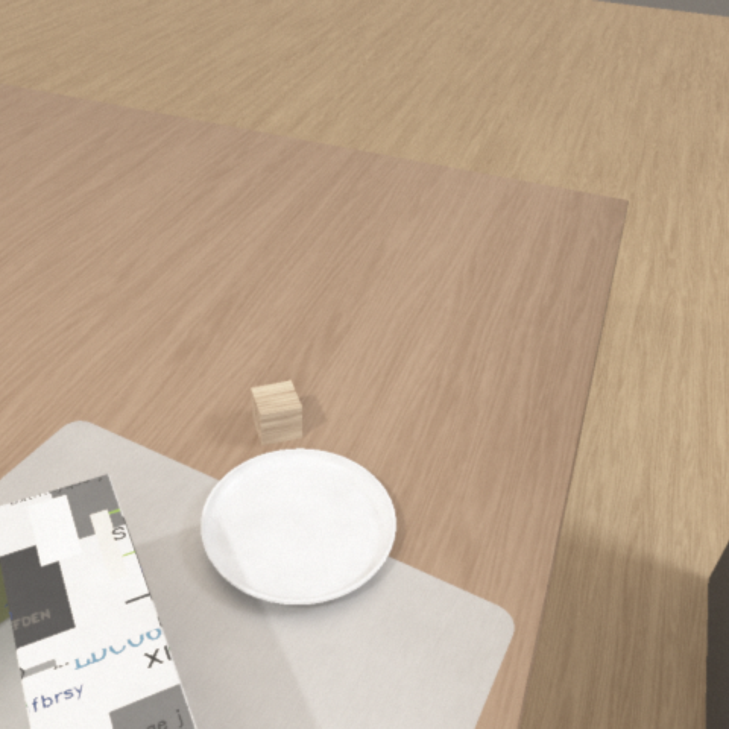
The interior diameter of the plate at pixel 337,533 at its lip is 14 cm.
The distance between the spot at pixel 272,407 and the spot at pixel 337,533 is 12 cm.
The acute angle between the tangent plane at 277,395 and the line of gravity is 90°.
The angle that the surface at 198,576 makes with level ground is 0°.
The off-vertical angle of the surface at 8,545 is 90°.
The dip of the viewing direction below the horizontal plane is 39°.
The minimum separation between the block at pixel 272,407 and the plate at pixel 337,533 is 2 cm.
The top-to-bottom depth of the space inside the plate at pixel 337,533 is 1 cm.
